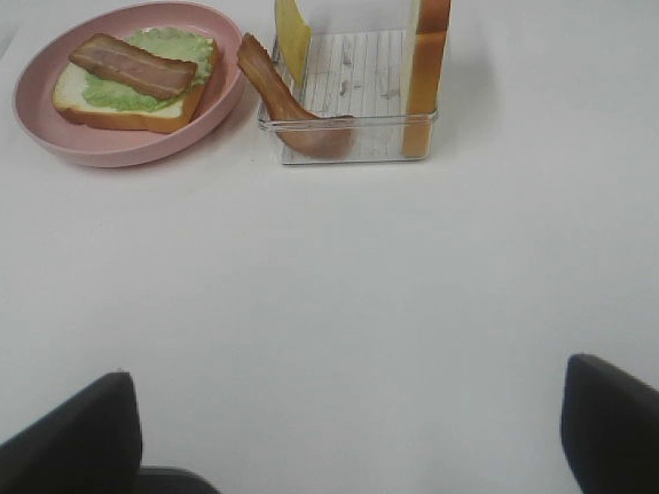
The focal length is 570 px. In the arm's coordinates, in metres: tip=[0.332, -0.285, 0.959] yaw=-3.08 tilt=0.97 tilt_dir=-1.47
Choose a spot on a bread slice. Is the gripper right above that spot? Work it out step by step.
Bread slice: pixel (426, 31)
Going straight down, the gripper lands: below the image
Gap right in the image ≈ 0.053 m
Gap up in the image ≈ 0.273 m
Image right, in the arm's axes = (cos(yaw), sin(yaw)) = (cos(-3.08), sin(-3.08)) = (-0.998, -0.062)
Image up, in the arm's axes = (-sin(yaw), cos(yaw)) = (0.062, -0.998)
Move = gap right × image right + gap up × image up = 0.053 × (-0.998, -0.062) + 0.273 × (0.062, -0.998) = (-0.036, -0.276) m
New position = tip + move = (0.332, -0.285) + (-0.036, -0.276) = (0.296, -0.561) m
Distance to move = √((-0.036)² + (-0.276)²) = 0.278 m
Lined up (within 0.02 m)? 0.278 ≥ 0.02, so no
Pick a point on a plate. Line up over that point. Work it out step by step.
Plate: pixel (80, 143)
Going straight down, the gripper lands: below the image
Gap right in the image ≈ -0.224 m
Gap up in the image ≈ 0.314 m
Image right, in the arm's axes = (cos(yaw), sin(yaw)) = (cos(-3.08), sin(-3.08)) = (-0.998, -0.062)
Image up, in the arm's axes = (-sin(yaw), cos(yaw)) = (0.062, -0.998)
Move = gap right × image right + gap up × image up = -0.224 × (-0.998, -0.062) + 0.314 × (0.062, -0.998) = (0.243, -0.299) m
New position = tip + move = (0.332, -0.285) + (0.243, -0.299) = (0.575, -0.584) m
Distance to move = √(0.243² + (-0.299)²) = 0.385 m
Lined up already (within 0.02 m)? 0.385 ≥ 0.02, so no
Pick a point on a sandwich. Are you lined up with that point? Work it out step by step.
Sandwich: pixel (143, 80)
Going straight down, the gripper lands: below the image
Gap right in the image ≈ -0.170 m
Gap up in the image ≈ 0.359 m
Image right, in the arm's axes = (cos(yaw), sin(yaw)) = (cos(-3.08), sin(-3.08)) = (-0.998, -0.062)
Image up, in the arm's axes = (-sin(yaw), cos(yaw)) = (0.062, -0.998)
Move = gap right × image right + gap up × image up = -0.170 × (-0.998, -0.062) + 0.359 × (0.062, -0.998) = (0.192, -0.348) m
New position = tip + move = (0.332, -0.285) + (0.192, -0.348) = (0.524, -0.633) m
Distance to move = √(0.192² + (-0.348)²) = 0.397 m
Lined up (within 0.02 m)? 0.397 ≥ 0.02, so no
